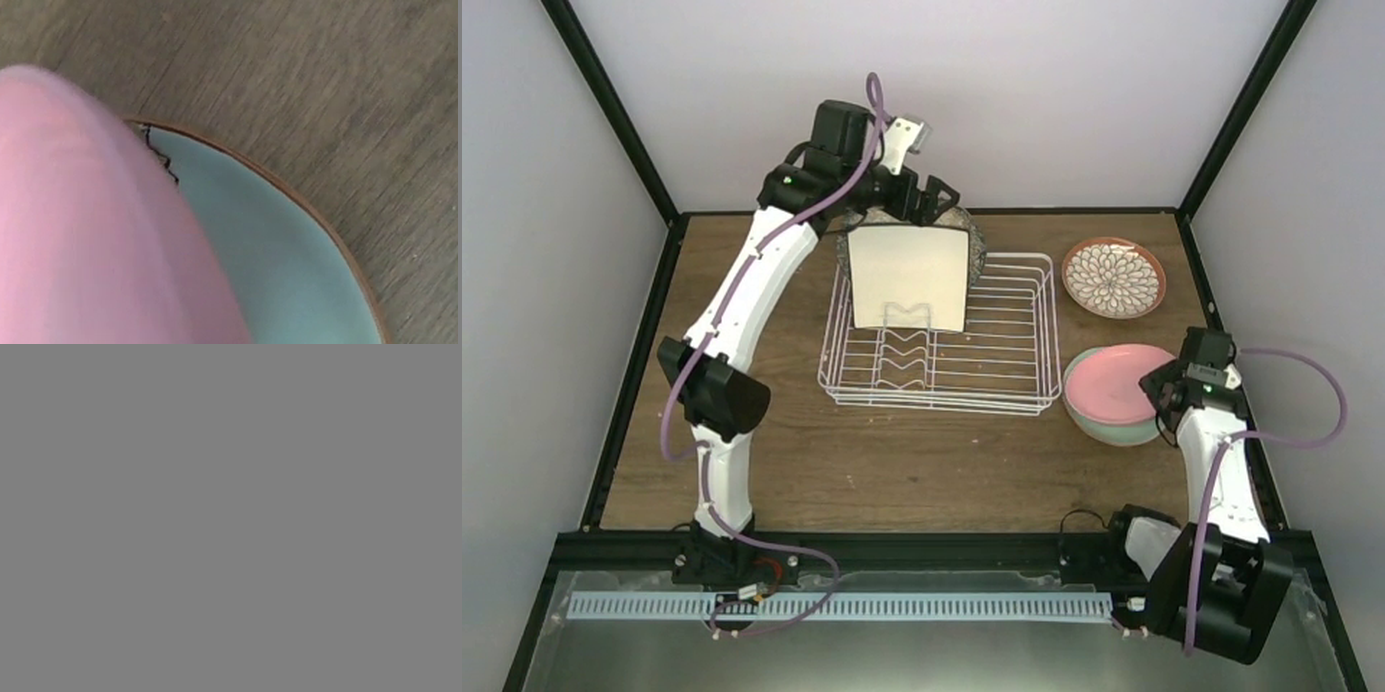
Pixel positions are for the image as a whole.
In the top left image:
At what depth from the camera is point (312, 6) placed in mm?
189

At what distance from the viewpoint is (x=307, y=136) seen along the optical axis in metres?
0.18

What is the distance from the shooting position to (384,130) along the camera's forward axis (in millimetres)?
179

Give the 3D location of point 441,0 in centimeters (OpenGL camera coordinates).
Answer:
(6.8, 5.5, -17.9)

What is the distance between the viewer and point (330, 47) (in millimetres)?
187

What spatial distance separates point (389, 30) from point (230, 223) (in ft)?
0.27

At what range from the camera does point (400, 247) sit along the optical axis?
17.4 cm

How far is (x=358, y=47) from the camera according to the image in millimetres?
184

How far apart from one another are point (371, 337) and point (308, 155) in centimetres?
6.5

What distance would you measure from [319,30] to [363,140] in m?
0.04

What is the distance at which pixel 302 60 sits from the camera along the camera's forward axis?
188 millimetres

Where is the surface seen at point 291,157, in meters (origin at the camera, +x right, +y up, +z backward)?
(0.021, 0.005, -0.186)

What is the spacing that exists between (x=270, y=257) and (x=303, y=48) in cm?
7.4

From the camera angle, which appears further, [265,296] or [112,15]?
[112,15]

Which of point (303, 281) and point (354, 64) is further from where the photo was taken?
point (354, 64)

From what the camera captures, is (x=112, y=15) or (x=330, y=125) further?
(x=112, y=15)

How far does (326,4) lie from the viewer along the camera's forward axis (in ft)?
0.62
